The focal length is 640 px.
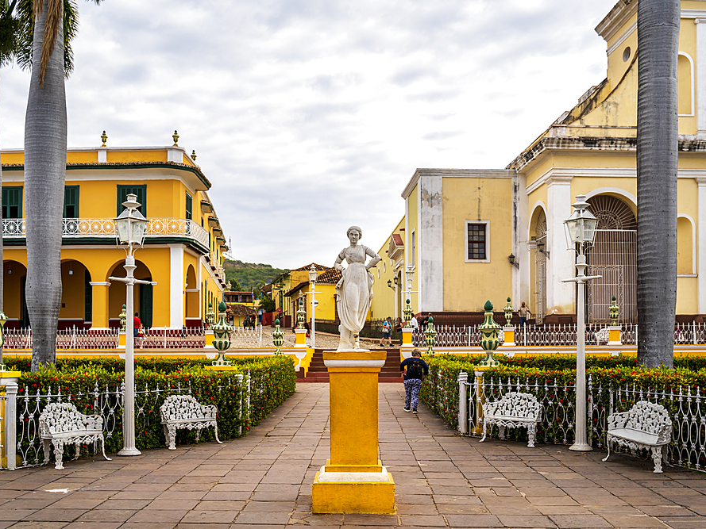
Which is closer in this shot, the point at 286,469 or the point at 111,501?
the point at 111,501

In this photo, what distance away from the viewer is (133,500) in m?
6.02

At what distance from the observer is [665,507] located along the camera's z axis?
5.77 m

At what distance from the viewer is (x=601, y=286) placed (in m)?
23.7

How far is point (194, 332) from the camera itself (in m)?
22.5

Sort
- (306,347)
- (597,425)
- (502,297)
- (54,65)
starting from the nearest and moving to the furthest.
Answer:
1. (597,425)
2. (54,65)
3. (306,347)
4. (502,297)

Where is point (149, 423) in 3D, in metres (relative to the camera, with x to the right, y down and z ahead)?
(-2.79, 2.19, 8.76)

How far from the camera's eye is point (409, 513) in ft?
18.4

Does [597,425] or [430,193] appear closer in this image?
[597,425]

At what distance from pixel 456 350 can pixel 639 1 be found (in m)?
12.0

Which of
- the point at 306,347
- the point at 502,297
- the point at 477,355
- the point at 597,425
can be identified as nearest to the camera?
the point at 597,425

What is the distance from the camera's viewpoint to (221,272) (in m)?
48.6

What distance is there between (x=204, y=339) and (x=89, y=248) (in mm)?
8374

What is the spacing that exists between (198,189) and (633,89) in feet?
61.5

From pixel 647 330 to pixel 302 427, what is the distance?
571 cm

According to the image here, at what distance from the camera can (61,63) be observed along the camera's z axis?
36.9ft

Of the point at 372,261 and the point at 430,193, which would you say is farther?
the point at 430,193

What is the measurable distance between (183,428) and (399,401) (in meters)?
6.82

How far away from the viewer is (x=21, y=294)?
27456 millimetres

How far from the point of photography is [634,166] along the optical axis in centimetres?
2338

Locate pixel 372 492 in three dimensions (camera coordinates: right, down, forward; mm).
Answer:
(168, 2008, 5597)

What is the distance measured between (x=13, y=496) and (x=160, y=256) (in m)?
20.0

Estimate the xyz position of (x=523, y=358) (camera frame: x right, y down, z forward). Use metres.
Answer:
(3.68, 2.02, 13.72)
